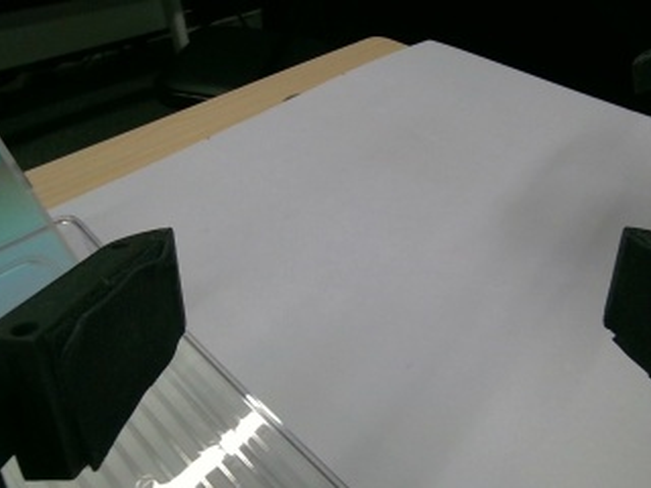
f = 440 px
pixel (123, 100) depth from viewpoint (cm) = 177
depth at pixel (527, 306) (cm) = 30
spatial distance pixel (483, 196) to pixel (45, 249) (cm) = 33
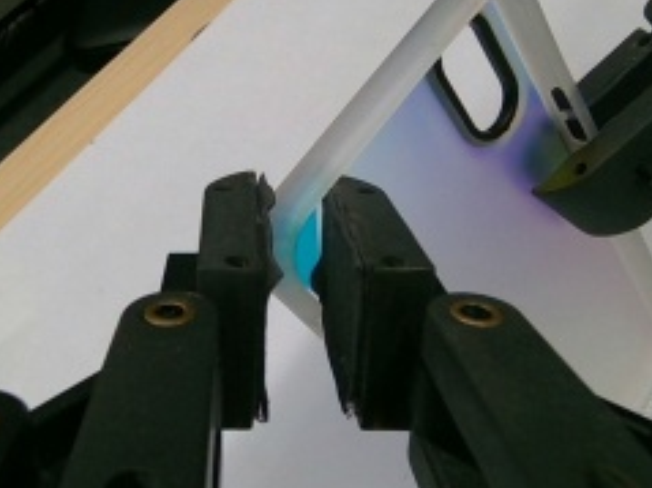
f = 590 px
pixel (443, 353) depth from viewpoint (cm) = 7
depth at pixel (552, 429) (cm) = 6
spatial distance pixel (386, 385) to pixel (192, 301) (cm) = 3
